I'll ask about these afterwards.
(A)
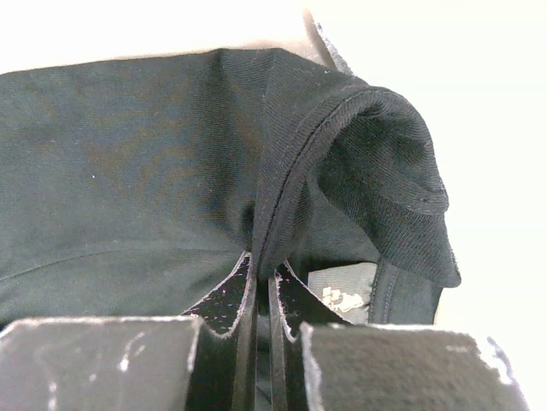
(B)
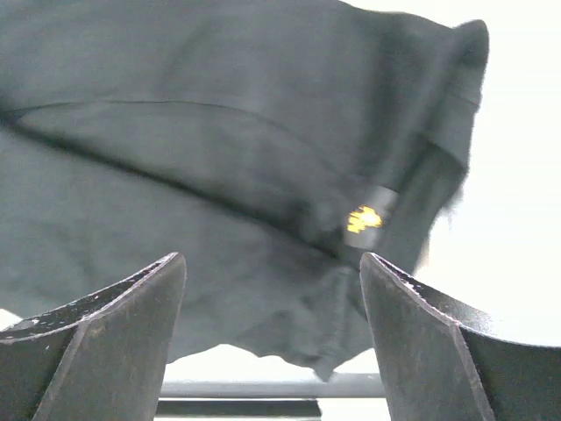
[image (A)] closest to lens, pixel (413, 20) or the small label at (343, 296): pixel (413, 20)
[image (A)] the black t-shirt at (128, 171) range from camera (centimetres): 15
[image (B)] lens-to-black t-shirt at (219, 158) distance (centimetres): 23
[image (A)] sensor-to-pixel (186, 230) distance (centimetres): 16
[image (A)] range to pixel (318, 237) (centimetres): 16
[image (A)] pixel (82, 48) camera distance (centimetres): 14
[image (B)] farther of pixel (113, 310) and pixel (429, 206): pixel (429, 206)
